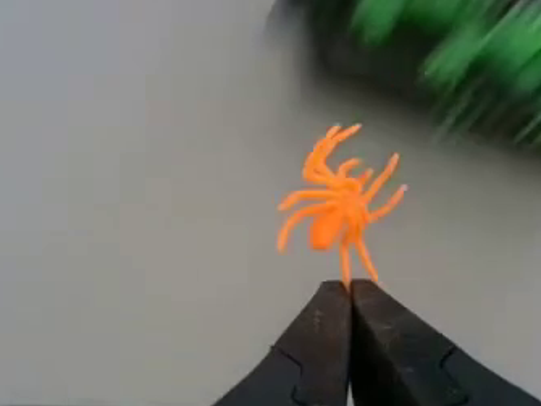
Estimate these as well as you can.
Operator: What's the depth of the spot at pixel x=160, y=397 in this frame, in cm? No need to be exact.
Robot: 19 cm
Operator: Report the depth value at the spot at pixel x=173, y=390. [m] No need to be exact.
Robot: 0.19 m
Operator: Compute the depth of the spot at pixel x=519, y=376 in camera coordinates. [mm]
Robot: 193 mm
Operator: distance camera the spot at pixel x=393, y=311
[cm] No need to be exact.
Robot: 9 cm
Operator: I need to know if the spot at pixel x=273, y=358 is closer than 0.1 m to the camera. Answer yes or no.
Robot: Yes
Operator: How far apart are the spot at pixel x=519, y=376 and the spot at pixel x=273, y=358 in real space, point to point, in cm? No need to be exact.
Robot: 16 cm
